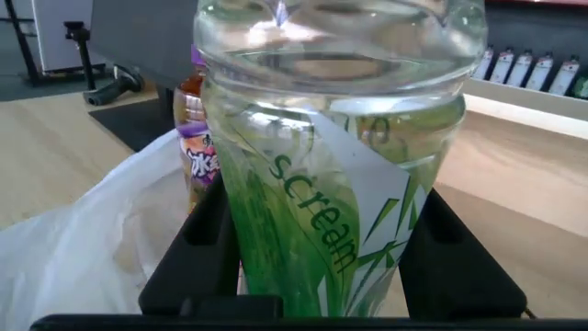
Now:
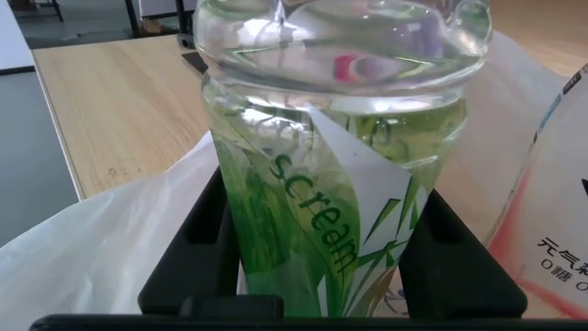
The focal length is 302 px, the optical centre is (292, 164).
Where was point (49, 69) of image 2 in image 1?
out of view
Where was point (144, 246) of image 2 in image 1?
[59, 254]
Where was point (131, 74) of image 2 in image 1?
[38, 132]
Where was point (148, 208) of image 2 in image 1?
[61, 230]
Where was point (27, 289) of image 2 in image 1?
out of view
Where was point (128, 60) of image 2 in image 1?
[33, 118]
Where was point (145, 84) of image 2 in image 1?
[52, 140]
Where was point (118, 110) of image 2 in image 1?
[26, 165]
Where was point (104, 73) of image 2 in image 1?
[8, 131]
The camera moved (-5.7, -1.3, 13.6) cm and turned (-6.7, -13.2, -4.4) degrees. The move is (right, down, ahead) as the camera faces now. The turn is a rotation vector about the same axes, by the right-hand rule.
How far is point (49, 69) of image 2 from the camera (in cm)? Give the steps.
Match in image 1: out of view, so can't triangulate
Estimated depth ~ 46.2 cm
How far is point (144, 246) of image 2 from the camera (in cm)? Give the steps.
Match in image 1: (59, 254)
Lens distortion: small
Corrected for the turn = (59, 254) rotated by (6.7, 13.2, 4.4) degrees = (154, 195)
Shift in y = 195 - 246 = -51 px
Pixels from centre = 195 - 164 = 31 px
Depth = (focal length * move down - pixels from centre * move ahead) / shift = (302 * (-1.3) - 31 * 13.6) / (-51) = (-392.6 - 421.6) / (-51) = -814.2 / (-51) = 16.0 cm
